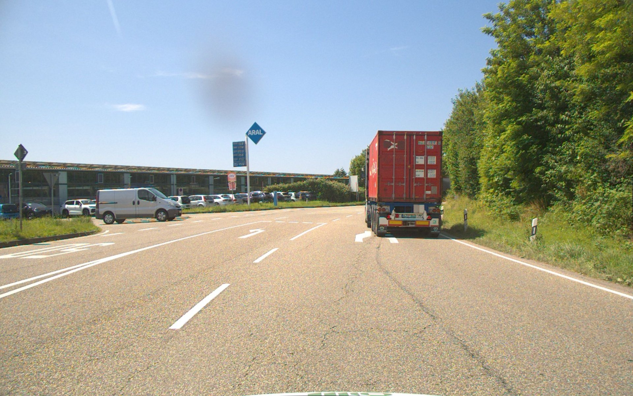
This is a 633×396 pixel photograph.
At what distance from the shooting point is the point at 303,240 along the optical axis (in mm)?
18437

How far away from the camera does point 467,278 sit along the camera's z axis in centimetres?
1022

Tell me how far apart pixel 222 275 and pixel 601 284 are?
6.99 m

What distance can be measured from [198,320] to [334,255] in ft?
25.7

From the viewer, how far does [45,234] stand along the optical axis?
57.1 feet

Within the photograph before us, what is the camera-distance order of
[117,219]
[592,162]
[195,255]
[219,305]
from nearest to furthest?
[219,305] → [195,255] → [592,162] → [117,219]

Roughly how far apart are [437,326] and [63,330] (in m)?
4.29

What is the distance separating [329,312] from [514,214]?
19128 mm

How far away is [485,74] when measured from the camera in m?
23.1

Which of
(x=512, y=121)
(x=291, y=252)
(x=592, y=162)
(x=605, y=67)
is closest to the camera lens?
(x=291, y=252)

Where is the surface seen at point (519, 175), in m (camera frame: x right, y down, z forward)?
(8.51, -0.81, 22.89)

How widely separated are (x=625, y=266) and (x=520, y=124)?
12.8m

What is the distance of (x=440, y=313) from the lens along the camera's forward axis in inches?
280

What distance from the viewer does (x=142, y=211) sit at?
102ft

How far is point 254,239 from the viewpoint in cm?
1817

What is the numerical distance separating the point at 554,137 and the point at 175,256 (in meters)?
15.5

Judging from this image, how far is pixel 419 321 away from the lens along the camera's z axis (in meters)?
6.64

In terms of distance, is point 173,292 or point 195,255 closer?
point 173,292

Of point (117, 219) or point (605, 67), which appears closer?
point (605, 67)

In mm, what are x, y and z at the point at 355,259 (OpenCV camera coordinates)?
(848, 1525, 13190)

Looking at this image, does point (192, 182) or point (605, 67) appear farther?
point (192, 182)

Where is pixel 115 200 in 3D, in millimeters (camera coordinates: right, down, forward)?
(-12039, 315, 31061)

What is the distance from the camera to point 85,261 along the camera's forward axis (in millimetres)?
11657
